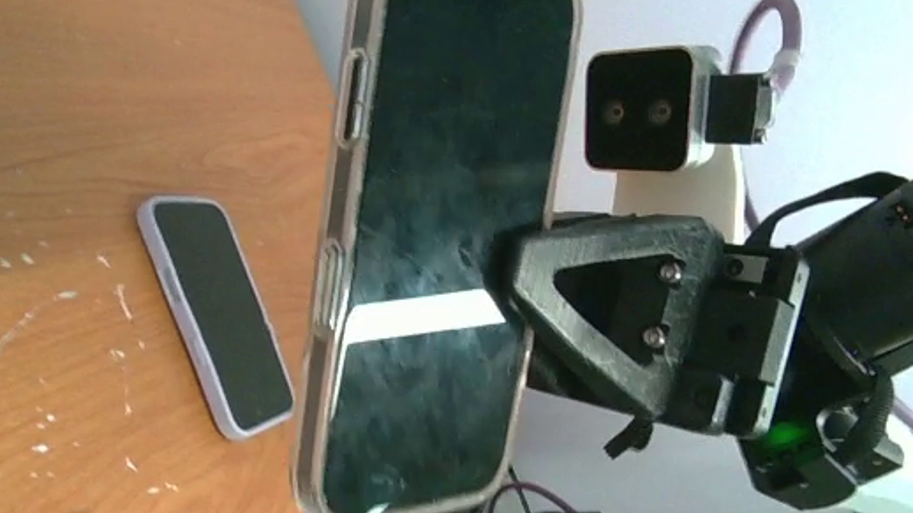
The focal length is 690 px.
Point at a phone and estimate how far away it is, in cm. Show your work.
Location: (208, 288)
Edges: (172, 195), (263, 429)
Size in the image = sqrt((263 - 172)^2 + (429 - 195)^2) = 251 px
Actual size ≈ 15.2 cm
Depth = focal length * actual size / size in the image = 690 * 15.2 / 251 = 41.8 cm
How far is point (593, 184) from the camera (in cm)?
72.4
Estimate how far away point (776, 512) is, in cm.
72.7
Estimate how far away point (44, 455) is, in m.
0.301
